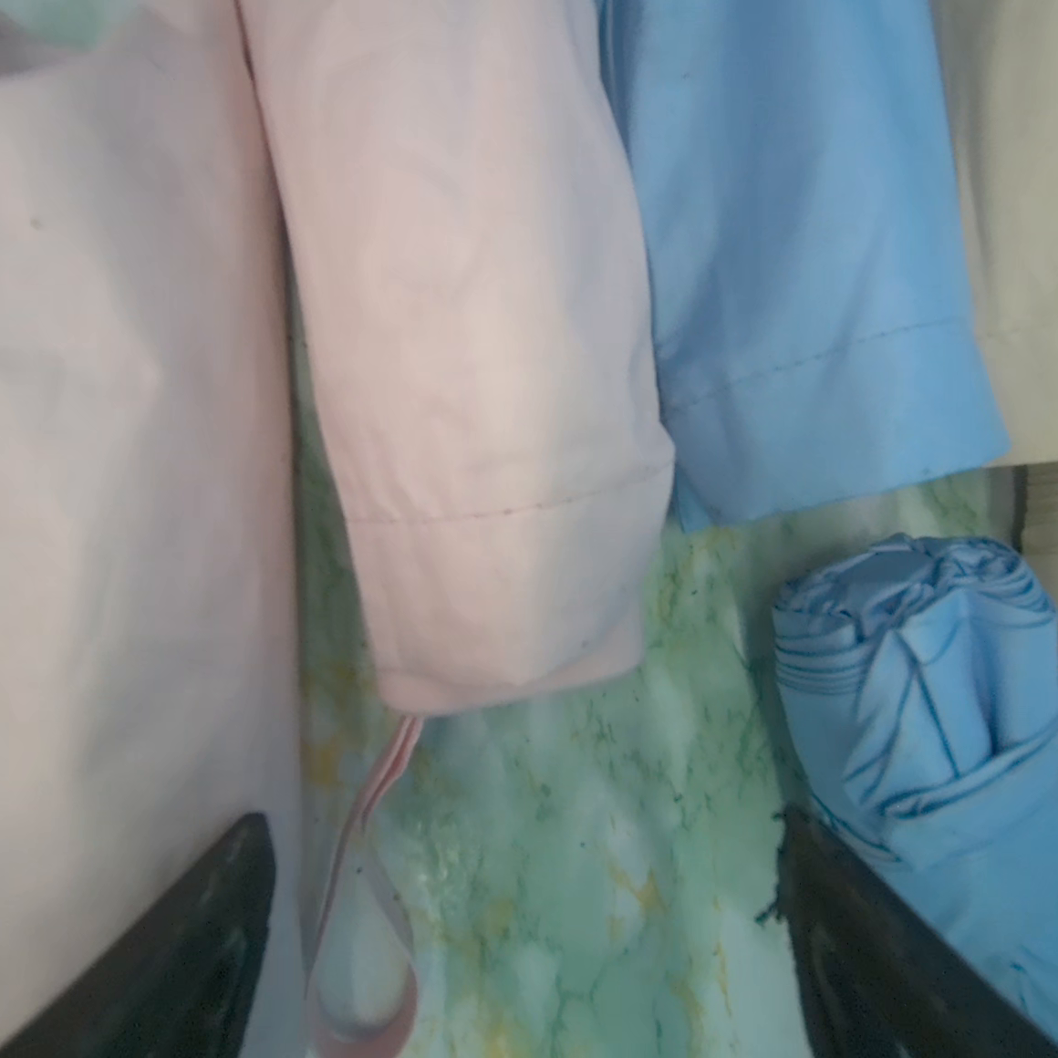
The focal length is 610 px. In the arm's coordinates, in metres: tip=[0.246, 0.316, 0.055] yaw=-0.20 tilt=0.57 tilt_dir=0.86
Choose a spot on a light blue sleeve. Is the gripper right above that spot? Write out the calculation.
Light blue sleeve: at (771, 67)
Where the gripper would land: (451, 753)
Error right in the picture ≈ 0.052 m
Error up in the picture ≈ 0.130 m
Picture right, in the arm's axes = (cos(yaw), sin(yaw)) = (cos(-0.20), sin(-0.20)) = (0.980, -0.199)
Picture up, in the arm's axes = (-sin(yaw), cos(yaw)) = (0.199, 0.980)
Move = error right · picture right + error up · picture up = 0.052 · (0.980, -0.199) + 0.130 · (0.199, 0.980) = (0.077, 0.117) m
Target = tip + move = (0.246, 0.316) + (0.077, 0.117) = (0.323, 0.433) m
Length of the move = √(0.077² + 0.117²) = 0.140 m
Lined up (within 0.02 m)? 0.140 ≥ 0.02, so no
